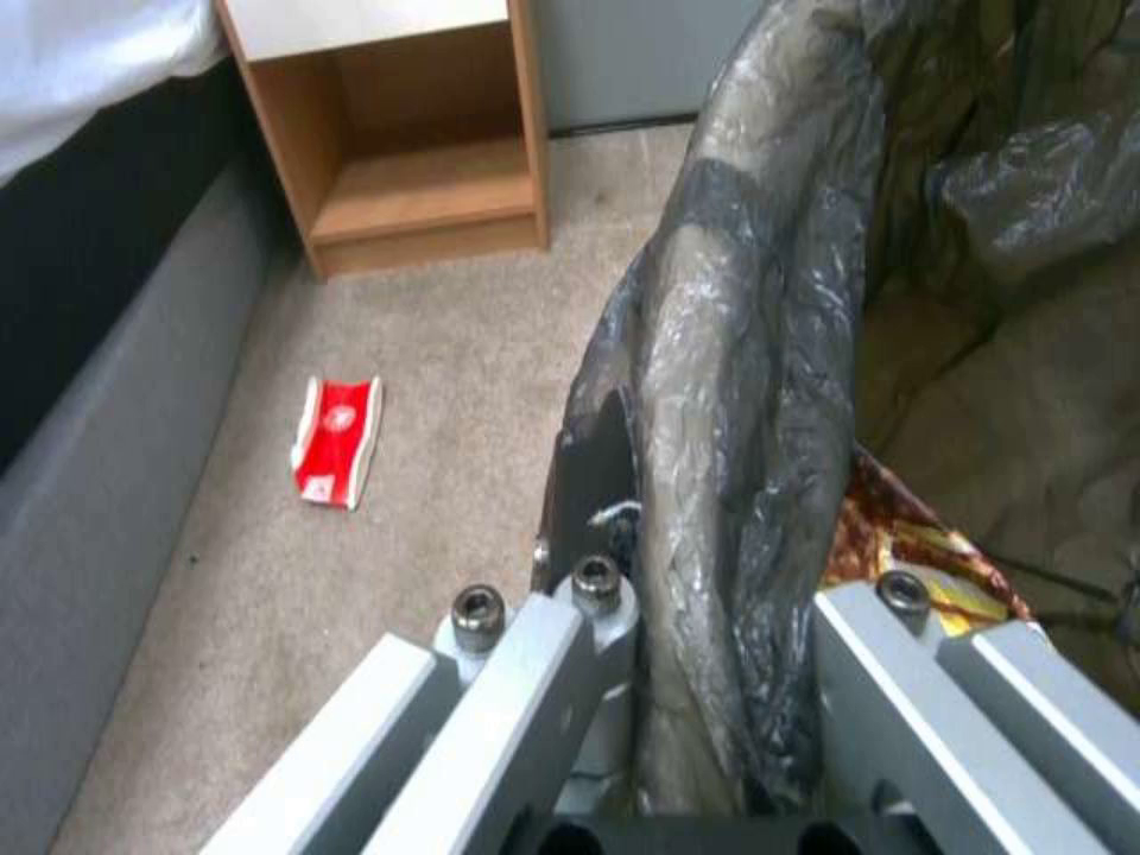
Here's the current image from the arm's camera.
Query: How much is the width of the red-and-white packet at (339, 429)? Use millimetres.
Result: 105 mm
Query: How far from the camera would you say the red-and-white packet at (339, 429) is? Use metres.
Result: 0.751 m
